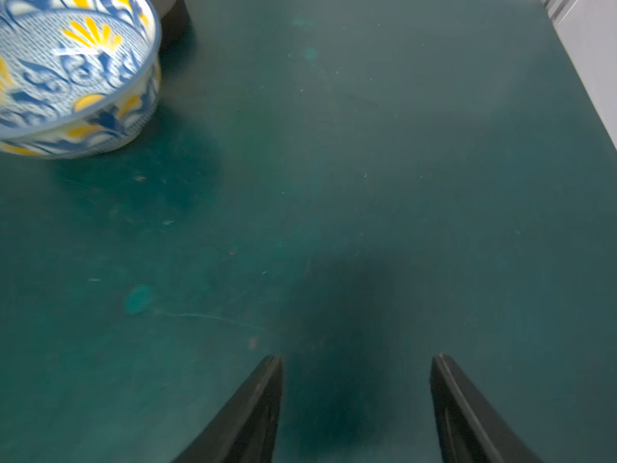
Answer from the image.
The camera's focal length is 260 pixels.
Operator: How far apart sideways are the gripper tips and the small blue-patterned bowl seen at 65,65, and in what direction?
Options: right: 200 mm | left: 200 mm
Robot: left: 200 mm
Operator: how far do I still have to push forward to be even with the small blue-patterned bowl seen at 65,65
Options: 145 mm | 97 mm
Robot: 145 mm
Operator: In the image seen by the wrist camera, must the arm shift upward or downward to aim at the small blue-patterned bowl seen at 65,65?
Options: down | up
Robot: up
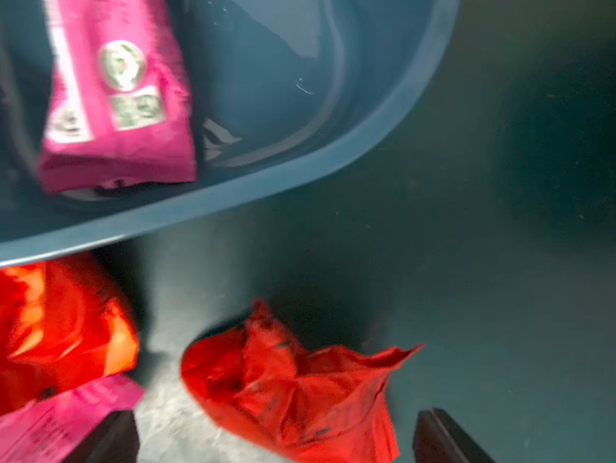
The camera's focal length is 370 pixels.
Operator: How far apart sideways are the gripper tips and the orange-red sachet seen at 299,402, and in what direction? No need to be exact.
Robot: right: 8 mm
Operator: how far do I still have to push forward to be even with the orange-red sachet seen at 299,402
No need to be exact.
Robot: 16 mm
Operator: In the image seen by the wrist camera, must the arm shift upward or downward to aim at the pink sachet seen at 117,135?
Options: down | up
Robot: up
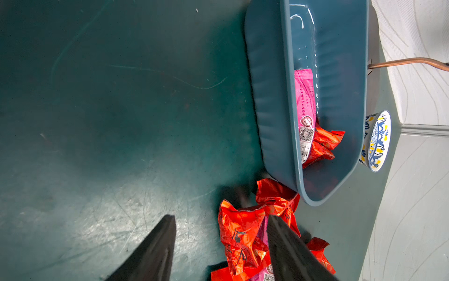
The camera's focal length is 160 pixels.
Operator: How far apart sideways are the gripper tips and the small blue-patterned bowl seen at 381,131, and in what direction?
Options: right: 356 mm | left: 356 mm
Robot: right: 356 mm
Operator: how far do I still have to push forward to be even with the small blue-patterned bowl seen at 381,131
Options: 131 mm | 256 mm | 978 mm | 501 mm
Robot: 256 mm
